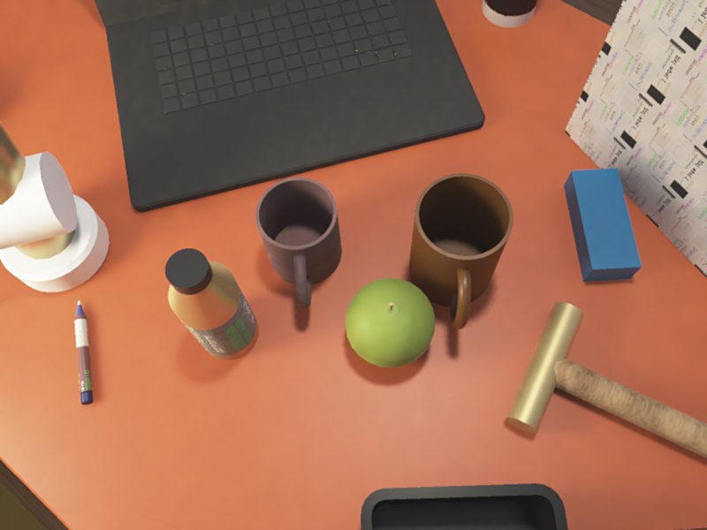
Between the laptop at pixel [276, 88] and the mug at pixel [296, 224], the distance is 0.16 m.
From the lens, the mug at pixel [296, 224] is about 0.61 m away.
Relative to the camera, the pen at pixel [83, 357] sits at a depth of 0.56 m.
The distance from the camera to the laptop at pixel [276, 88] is 0.67 m.
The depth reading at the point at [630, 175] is 0.59 m.
